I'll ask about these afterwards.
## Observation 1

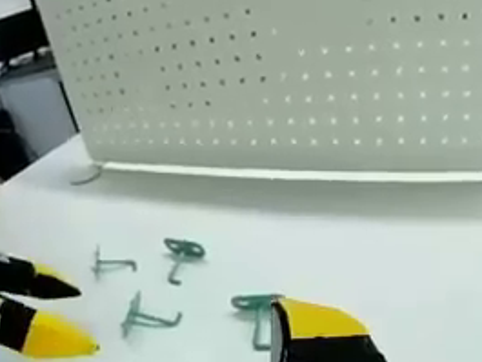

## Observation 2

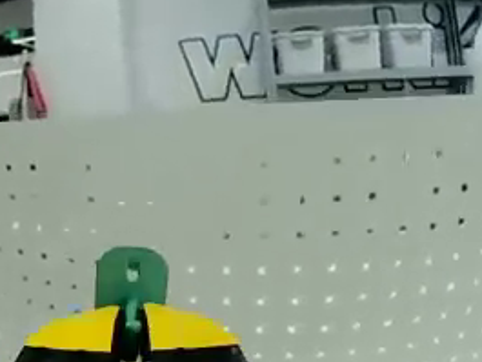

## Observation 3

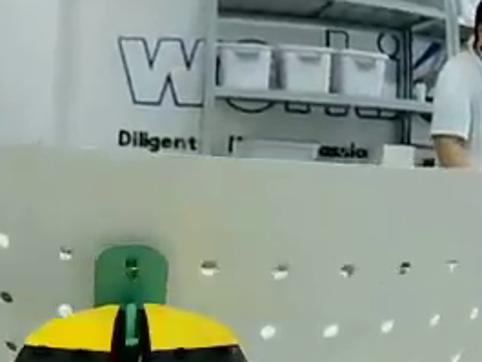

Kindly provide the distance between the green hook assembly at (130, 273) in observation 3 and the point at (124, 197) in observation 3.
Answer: Approximately 3 cm.
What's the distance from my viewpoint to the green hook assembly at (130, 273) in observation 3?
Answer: Somewhere near 12 cm.
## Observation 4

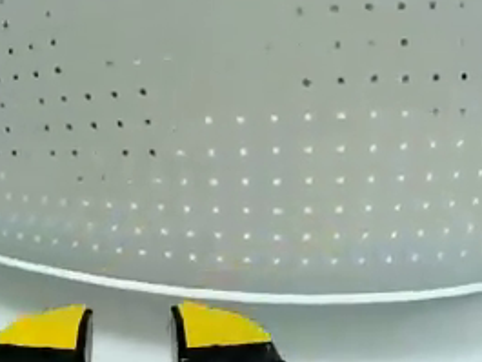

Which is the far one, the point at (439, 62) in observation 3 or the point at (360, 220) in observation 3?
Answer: Looks like the point at (439, 62) in observation 3.
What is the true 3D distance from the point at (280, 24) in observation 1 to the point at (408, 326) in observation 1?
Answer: Just about 31 cm.
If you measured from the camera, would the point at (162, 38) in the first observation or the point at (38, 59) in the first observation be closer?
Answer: That would be the point at (162, 38) in the first observation.
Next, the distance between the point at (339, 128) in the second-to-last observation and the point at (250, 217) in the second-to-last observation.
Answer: Close to 257 cm.
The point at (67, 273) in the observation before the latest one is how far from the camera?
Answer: 13 cm from the camera.
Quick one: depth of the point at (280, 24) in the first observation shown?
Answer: 38 cm or so.
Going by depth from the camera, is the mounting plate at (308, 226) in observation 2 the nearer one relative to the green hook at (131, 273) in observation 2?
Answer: no
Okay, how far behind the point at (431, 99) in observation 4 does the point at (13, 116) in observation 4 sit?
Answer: Something like 6 cm.
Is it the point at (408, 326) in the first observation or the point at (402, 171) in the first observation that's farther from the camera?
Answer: The point at (402, 171) in the first observation, I'd say.
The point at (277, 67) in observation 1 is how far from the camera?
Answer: It's roughly 41 cm from the lens.
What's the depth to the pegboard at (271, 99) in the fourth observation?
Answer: The camera is 28 cm from the pegboard at (271, 99) in the fourth observation.
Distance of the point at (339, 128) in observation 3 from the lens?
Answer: 258 cm.
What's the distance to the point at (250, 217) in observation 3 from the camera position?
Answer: It's about 13 cm away.
